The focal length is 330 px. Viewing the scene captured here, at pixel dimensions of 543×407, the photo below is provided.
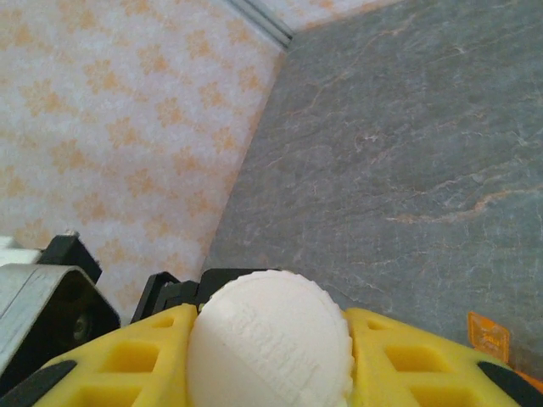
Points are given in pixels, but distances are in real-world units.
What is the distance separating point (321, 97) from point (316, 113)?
30mm

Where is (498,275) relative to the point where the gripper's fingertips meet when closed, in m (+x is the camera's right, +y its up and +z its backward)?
(0.195, -0.030, -0.193)

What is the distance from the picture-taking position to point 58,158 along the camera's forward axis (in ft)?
1.760

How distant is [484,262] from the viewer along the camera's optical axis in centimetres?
29.7

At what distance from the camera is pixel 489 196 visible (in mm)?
311

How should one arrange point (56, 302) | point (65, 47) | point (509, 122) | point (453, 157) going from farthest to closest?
point (65, 47) → point (453, 157) → point (509, 122) → point (56, 302)

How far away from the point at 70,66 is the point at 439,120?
54.5cm

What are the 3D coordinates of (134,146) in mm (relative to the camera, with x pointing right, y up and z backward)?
(-255, 99, -600)

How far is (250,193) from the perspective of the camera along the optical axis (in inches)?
24.17

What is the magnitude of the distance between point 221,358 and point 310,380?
0.021 metres

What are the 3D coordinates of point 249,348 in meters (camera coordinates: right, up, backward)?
(-0.006, -0.035, -0.079)

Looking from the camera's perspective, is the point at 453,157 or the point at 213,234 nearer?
the point at 453,157

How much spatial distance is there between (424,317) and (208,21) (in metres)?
0.617

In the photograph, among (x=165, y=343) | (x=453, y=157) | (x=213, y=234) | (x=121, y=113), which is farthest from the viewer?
(x=213, y=234)

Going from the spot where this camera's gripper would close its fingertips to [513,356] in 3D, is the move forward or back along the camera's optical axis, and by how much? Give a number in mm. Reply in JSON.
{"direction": "forward", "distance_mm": 168}

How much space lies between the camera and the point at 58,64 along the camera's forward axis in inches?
20.14

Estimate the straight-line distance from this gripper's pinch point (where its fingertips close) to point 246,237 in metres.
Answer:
0.489

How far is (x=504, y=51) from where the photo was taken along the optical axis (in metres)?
0.345

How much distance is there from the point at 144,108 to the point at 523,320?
1.993ft

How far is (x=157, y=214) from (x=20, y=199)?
8.55 inches

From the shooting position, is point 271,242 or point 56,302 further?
point 271,242

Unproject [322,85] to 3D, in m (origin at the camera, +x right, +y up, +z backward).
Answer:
(0.080, 0.194, -0.555)

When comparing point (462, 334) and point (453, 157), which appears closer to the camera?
point (462, 334)

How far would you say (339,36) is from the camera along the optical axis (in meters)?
0.565

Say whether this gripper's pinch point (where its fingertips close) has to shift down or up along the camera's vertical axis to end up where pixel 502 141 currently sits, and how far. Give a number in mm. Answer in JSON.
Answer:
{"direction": "up", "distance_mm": 93}

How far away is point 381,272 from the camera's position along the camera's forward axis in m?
0.370

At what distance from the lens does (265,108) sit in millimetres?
670
